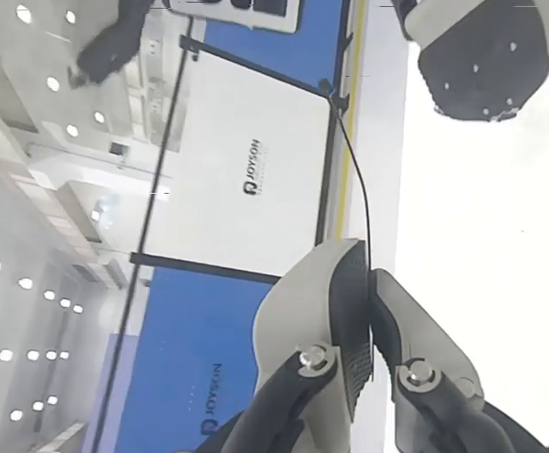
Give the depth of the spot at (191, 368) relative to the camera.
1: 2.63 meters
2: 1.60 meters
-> 2
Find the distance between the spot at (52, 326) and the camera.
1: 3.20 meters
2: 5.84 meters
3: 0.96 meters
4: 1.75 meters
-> 2
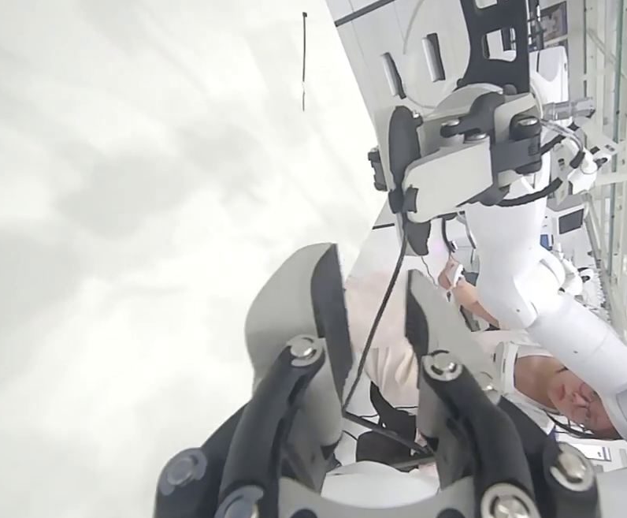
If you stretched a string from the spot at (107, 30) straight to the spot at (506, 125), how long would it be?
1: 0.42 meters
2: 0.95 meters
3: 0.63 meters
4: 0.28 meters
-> 4
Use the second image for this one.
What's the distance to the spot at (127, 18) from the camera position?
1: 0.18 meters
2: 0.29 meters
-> 2
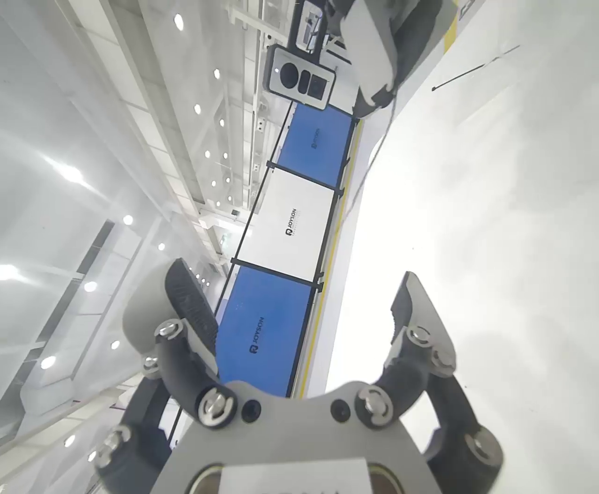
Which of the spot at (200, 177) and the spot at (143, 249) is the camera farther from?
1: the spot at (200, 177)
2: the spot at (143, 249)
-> 1
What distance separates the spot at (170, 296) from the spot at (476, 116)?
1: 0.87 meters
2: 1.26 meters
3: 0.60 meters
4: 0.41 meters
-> 4
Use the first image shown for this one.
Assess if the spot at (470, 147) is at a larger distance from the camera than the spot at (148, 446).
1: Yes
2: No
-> 2
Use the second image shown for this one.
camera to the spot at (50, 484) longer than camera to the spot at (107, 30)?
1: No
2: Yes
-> 1
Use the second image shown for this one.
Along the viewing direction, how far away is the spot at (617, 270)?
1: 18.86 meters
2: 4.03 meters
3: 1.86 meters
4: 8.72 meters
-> 2
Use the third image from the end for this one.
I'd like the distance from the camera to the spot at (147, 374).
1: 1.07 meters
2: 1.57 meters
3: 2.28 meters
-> 2
